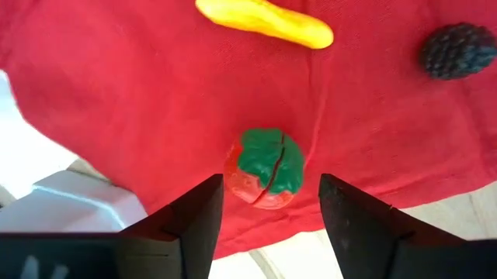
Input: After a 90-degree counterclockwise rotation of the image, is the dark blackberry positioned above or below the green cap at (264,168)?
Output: above
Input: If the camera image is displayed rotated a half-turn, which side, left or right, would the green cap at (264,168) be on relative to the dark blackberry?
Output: right
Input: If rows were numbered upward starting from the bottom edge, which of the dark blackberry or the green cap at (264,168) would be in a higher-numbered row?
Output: the dark blackberry
